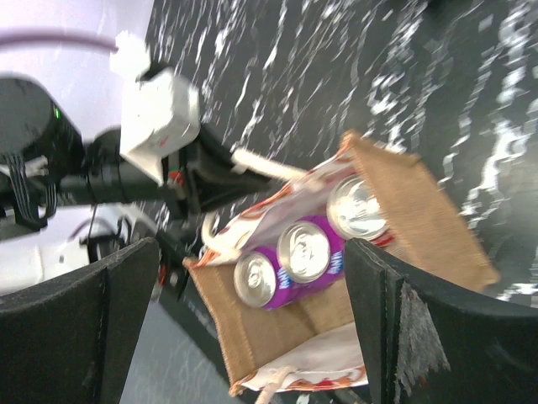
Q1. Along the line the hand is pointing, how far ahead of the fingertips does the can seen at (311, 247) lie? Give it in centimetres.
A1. about 7.2 cm

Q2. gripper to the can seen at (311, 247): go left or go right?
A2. right

